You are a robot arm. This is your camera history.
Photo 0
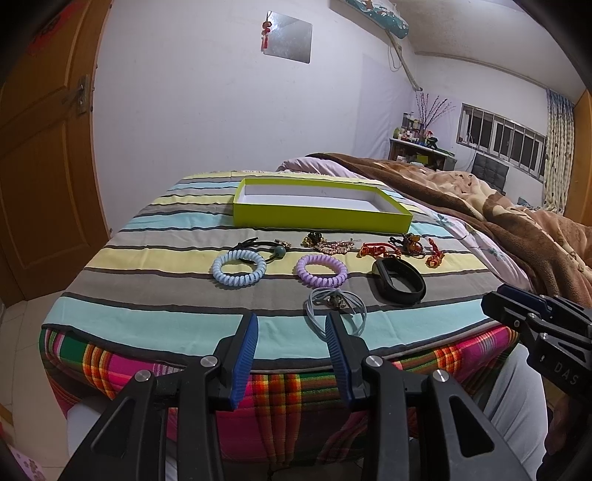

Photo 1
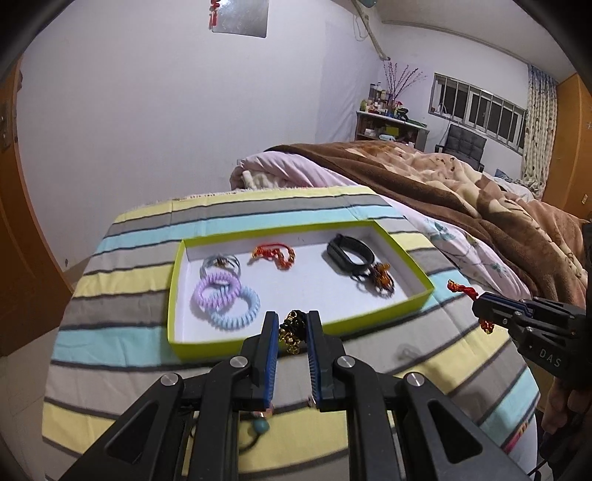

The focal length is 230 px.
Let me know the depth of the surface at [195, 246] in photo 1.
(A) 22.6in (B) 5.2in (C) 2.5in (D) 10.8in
(D) 10.8in
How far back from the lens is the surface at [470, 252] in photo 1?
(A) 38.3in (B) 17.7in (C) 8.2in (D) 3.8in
(B) 17.7in
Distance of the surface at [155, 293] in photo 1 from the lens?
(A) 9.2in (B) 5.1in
(A) 9.2in
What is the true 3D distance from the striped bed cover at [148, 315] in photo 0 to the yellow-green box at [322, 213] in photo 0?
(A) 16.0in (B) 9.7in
(B) 9.7in
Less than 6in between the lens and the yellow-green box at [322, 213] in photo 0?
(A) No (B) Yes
(A) No
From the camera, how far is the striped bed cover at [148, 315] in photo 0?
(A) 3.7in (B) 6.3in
(B) 6.3in
